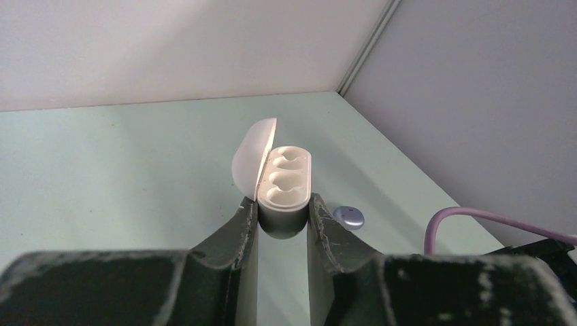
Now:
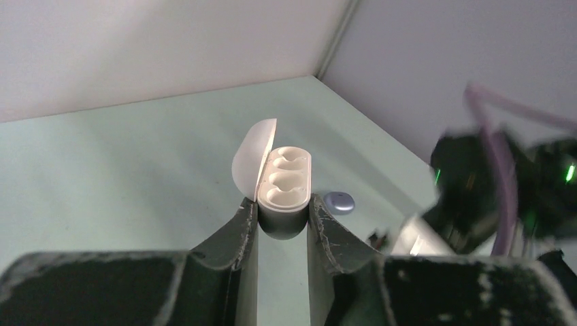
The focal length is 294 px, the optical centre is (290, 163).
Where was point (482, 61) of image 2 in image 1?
[508, 92]
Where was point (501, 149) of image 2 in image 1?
moved
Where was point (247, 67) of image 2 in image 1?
[272, 78]
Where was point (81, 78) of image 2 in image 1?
[118, 75]
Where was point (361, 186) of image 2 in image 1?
[373, 204]
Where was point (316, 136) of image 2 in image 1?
[332, 150]
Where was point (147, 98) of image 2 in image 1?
[175, 99]
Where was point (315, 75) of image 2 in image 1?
[338, 91]
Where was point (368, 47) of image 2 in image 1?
[393, 68]
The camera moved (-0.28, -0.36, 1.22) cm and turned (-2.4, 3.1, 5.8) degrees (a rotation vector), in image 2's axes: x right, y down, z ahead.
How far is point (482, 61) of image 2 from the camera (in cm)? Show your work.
Match in image 1: (508, 92)
Lens distortion: small
Corrected for the turn = (508, 92) rotated by (2.4, -3.1, -5.8) degrees = (478, 61)
Disparity in x = 478 - 482 = -4 px, too small to triangulate
Depth by eye ~ 73.6 cm
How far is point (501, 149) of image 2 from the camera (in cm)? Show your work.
Match in image 1: it moved, so can't triangulate
Depth by eye ~ 21.7 cm
